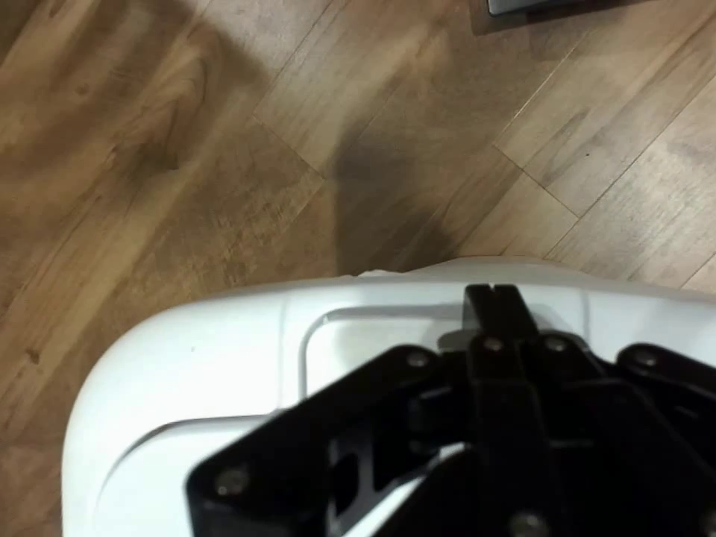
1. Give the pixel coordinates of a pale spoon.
There isn't a pale spoon in this view.
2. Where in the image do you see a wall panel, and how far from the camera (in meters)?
I don't see the wall panel anywhere in the frame.
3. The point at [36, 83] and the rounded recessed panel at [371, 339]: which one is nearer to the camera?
Should be the rounded recessed panel at [371, 339].
